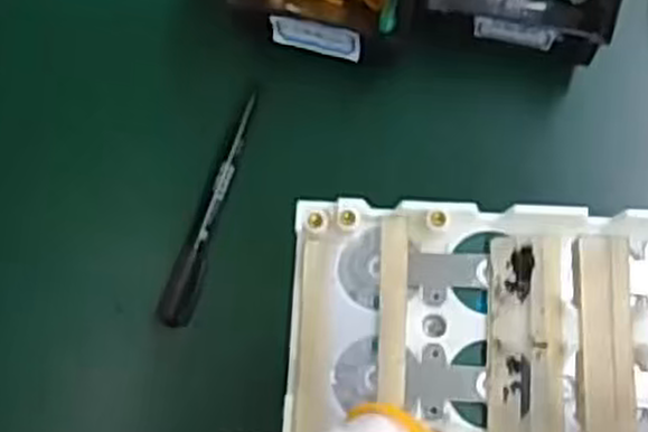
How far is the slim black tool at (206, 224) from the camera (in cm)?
49.5
